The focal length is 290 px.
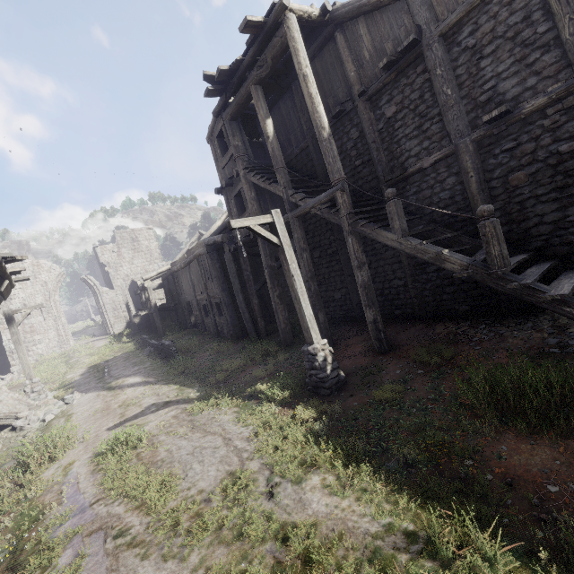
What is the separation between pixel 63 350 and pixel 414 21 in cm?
3529

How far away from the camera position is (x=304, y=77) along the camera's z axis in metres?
8.37

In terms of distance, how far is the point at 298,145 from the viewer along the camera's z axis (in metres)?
12.2

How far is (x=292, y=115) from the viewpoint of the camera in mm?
12000

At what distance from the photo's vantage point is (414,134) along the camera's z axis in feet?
27.9

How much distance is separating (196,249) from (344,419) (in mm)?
14650

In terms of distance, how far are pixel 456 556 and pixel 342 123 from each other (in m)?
11.3

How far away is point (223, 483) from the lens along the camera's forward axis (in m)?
4.84

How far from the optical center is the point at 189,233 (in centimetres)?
7150

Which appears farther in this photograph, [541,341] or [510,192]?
[510,192]

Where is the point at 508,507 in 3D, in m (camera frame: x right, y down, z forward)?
(2.54, 2.52, 3.29)

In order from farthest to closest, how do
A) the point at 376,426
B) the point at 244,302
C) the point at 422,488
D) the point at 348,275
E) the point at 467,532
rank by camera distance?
the point at 244,302 → the point at 348,275 → the point at 376,426 → the point at 422,488 → the point at 467,532

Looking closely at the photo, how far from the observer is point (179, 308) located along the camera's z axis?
25.2 m

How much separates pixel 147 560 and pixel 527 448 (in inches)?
213

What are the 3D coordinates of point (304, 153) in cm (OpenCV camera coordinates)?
(74, -561, 1208)

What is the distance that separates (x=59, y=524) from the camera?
512 cm

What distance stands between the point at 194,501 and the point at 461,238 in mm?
8686

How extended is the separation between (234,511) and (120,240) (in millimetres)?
34793

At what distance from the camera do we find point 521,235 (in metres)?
7.14

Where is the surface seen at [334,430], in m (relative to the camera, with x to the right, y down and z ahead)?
(0.90, 2.74, 5.46)

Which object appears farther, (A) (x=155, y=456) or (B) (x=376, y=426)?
(A) (x=155, y=456)

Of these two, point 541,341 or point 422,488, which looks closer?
point 422,488

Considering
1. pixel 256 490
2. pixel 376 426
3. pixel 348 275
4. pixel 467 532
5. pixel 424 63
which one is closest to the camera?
pixel 467 532
